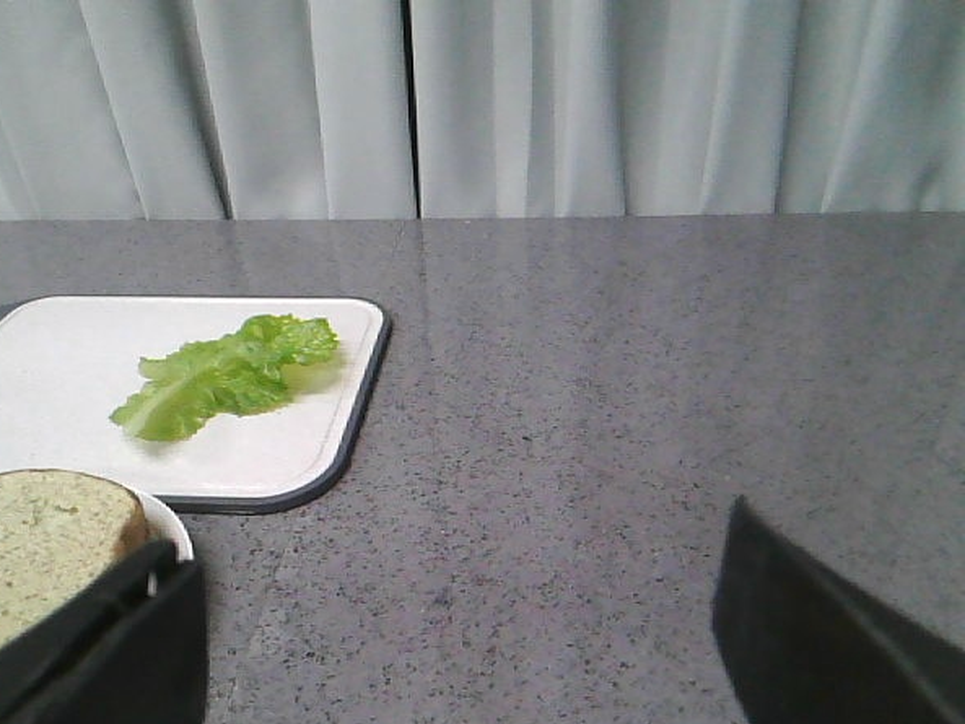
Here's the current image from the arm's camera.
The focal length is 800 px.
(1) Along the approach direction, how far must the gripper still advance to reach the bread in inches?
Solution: 7.5 inches
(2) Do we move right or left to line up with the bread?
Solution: Left
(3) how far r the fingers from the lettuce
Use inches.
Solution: 17.0 inches
